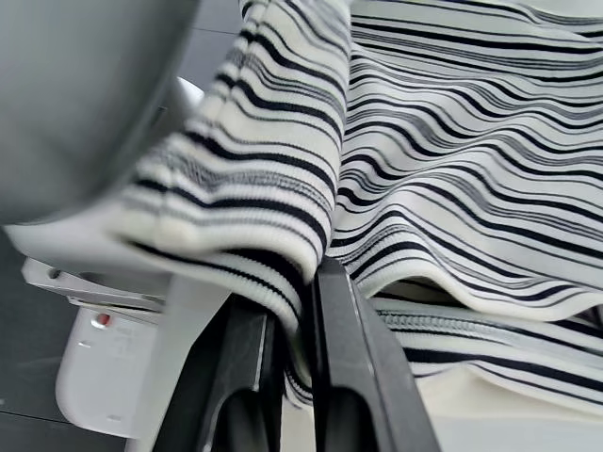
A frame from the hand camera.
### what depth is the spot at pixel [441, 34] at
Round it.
0.15m

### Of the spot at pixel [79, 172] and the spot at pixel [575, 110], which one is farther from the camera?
the spot at pixel [575, 110]

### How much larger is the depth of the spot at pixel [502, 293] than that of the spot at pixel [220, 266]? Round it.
0.03m

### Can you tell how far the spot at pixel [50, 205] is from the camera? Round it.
0.10m

